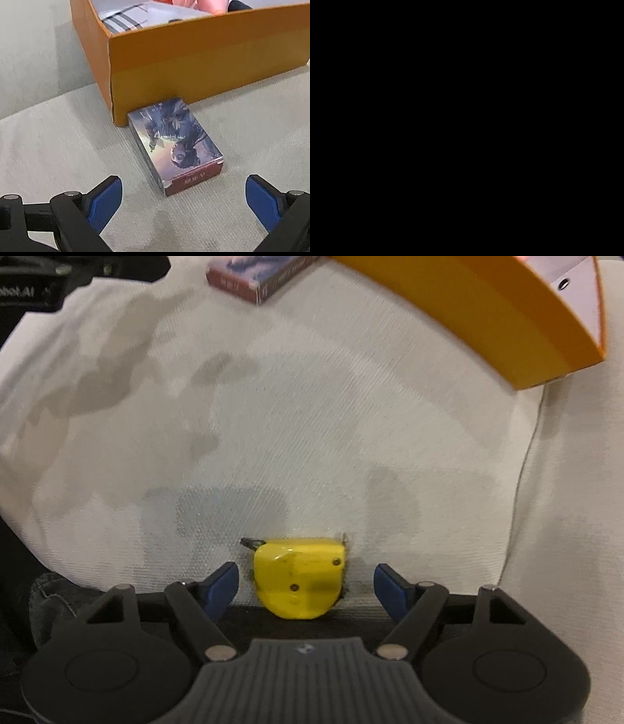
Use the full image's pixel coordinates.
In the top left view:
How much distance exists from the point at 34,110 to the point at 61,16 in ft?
0.518

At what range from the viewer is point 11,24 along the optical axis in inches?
14.38

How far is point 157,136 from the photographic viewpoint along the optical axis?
0.786 ft

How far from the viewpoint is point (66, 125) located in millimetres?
293

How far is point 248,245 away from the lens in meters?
0.191

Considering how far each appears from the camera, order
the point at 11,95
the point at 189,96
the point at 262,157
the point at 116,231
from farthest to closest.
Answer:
the point at 11,95
the point at 189,96
the point at 262,157
the point at 116,231

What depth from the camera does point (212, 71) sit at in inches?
10.56

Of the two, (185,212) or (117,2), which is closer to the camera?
(185,212)

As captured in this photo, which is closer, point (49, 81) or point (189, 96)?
point (189, 96)

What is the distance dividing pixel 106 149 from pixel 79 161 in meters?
0.029

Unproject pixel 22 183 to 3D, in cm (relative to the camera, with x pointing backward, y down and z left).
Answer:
(-24.2, 5.5, 12.8)

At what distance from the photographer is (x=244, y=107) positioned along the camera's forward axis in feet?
0.955

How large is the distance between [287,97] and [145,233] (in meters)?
0.222

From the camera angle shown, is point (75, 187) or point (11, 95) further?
point (11, 95)

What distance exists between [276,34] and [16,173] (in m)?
0.303

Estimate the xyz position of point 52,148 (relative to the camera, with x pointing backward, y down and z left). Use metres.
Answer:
(-0.270, 0.023, 0.105)

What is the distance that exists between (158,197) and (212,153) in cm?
5.7

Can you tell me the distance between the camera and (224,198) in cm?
22.1

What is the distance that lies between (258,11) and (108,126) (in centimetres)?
18.6

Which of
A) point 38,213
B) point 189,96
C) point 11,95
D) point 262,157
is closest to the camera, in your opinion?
point 38,213

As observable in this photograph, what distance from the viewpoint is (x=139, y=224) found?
21.1cm

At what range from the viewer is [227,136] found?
264 mm

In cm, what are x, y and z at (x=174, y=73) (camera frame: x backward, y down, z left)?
(-24.9, -4.8, -1.7)
